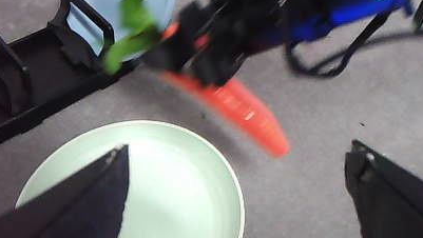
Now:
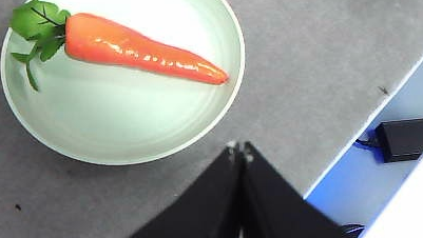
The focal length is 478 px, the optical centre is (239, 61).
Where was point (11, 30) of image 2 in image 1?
hidden
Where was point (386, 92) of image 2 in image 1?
out of view
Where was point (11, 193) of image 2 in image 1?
out of view
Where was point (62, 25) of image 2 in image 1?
hidden
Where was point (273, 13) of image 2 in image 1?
[292, 180]
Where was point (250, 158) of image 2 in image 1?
on the gripper
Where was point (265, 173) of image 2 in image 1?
on the gripper
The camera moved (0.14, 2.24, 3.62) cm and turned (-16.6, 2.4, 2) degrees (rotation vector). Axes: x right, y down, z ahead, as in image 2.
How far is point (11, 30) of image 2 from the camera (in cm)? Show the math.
Match in image 1: hidden, so can't triangulate
Estimated depth ≈ 41.1 cm
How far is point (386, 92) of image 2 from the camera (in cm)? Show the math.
Match in image 1: out of view, so can't triangulate
Estimated depth ≈ 43.6 cm
